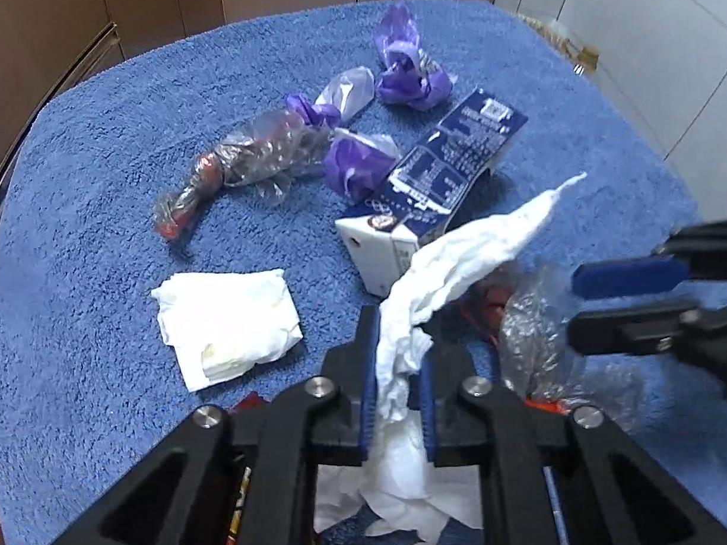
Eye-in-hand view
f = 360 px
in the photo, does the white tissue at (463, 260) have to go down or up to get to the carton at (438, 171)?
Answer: up
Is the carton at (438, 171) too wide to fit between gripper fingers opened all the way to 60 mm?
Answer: No
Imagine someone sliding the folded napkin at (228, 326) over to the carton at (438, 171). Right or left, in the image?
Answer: right
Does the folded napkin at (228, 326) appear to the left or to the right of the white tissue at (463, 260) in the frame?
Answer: left
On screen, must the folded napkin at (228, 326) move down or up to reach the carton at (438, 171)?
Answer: up
